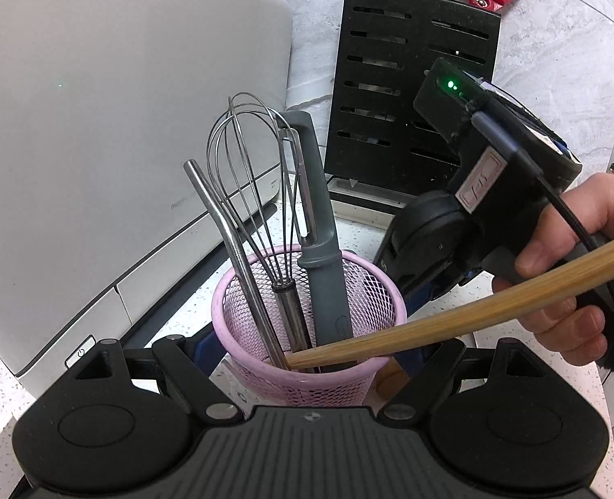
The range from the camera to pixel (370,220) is 39.1 cm.
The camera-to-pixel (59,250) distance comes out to 12.4 cm.
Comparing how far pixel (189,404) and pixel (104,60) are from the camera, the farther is pixel (104,60).
